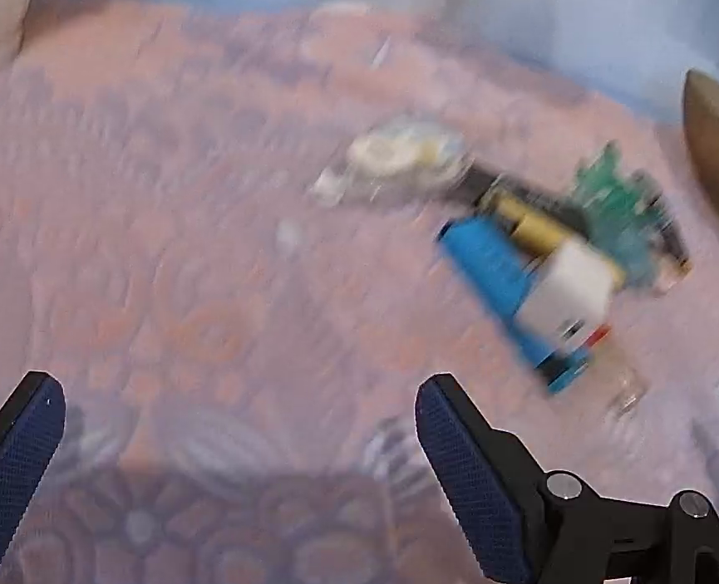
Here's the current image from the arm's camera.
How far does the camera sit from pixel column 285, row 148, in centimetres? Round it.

22 cm

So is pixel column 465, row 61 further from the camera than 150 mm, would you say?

Yep

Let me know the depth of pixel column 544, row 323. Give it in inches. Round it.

7 in

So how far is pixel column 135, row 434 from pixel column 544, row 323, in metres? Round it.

0.14 m

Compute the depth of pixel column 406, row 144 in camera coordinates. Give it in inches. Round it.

8 in

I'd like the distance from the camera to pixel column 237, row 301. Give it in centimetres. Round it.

16 cm

